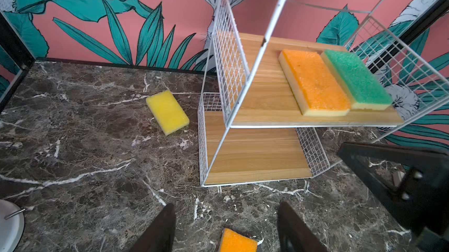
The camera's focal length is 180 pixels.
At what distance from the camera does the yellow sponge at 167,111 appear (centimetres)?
46.7 centimetres

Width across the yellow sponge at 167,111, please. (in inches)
2.8 inches

